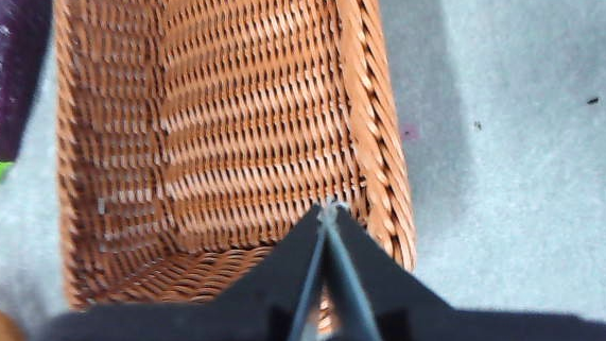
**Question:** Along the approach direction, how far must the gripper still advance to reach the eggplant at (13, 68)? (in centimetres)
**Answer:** Roughly 23.0 centimetres

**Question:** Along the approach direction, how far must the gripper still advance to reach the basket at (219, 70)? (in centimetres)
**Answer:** Roughly 17.5 centimetres

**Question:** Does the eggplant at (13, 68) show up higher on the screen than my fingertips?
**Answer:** Yes

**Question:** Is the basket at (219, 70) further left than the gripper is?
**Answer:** Yes

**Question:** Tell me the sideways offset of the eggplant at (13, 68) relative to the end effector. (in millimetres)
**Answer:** Left by 235 millimetres

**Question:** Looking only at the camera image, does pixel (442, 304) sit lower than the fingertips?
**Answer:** Yes

